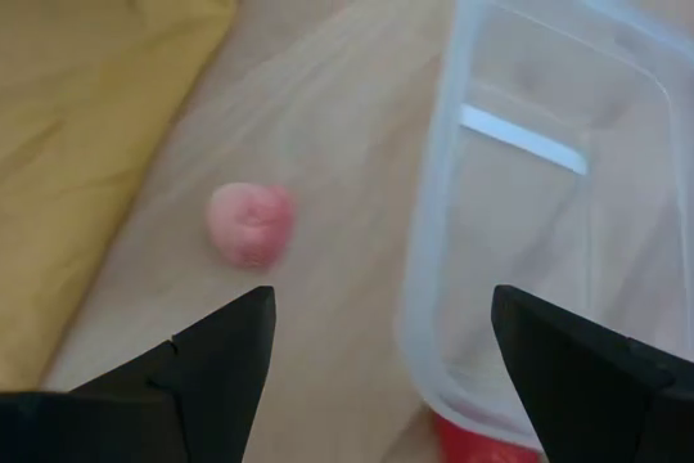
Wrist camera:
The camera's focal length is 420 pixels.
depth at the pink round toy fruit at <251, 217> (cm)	13.7
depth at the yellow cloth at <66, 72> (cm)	14.9
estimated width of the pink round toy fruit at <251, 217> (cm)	2.9
